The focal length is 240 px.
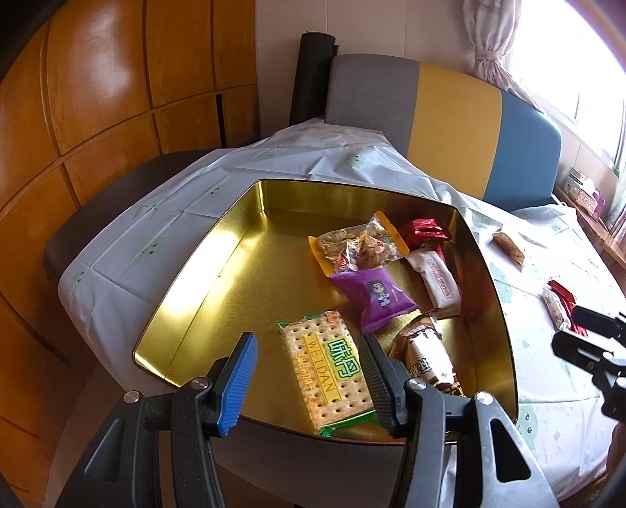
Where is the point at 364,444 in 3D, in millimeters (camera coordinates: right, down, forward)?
(30, 91, 101)

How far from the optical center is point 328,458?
0.442 feet

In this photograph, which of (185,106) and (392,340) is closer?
(392,340)

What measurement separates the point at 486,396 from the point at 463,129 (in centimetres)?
104.0

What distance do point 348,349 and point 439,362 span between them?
6.8 cm

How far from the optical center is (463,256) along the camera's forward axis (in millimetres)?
240

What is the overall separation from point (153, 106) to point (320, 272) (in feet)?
2.91

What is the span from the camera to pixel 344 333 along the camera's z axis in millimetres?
181

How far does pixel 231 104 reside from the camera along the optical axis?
95.8 cm

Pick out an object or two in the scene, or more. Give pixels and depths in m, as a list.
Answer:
- gold tin (204, 274): 0.223 m

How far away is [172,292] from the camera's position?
0.18 metres

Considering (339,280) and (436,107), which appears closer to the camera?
(339,280)

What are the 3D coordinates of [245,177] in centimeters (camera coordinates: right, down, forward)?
(-11.8, -18.1, 42.3)

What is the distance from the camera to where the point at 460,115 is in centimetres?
65.5

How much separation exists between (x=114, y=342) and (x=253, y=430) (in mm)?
179

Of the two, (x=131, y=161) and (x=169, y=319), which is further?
(x=131, y=161)

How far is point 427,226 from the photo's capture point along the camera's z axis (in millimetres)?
259

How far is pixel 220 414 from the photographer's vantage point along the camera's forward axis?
0.07m
